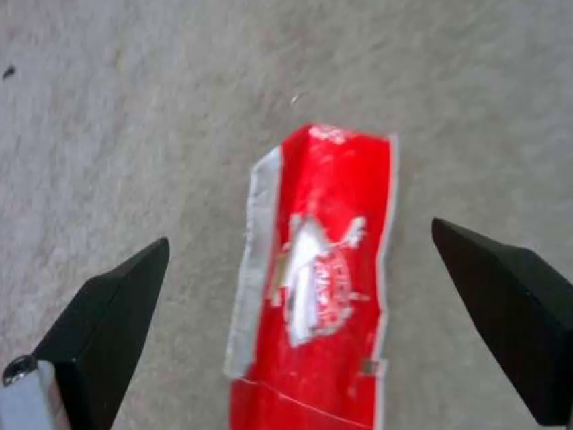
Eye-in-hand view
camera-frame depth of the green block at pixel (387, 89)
Not found

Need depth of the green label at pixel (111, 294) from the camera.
Not found

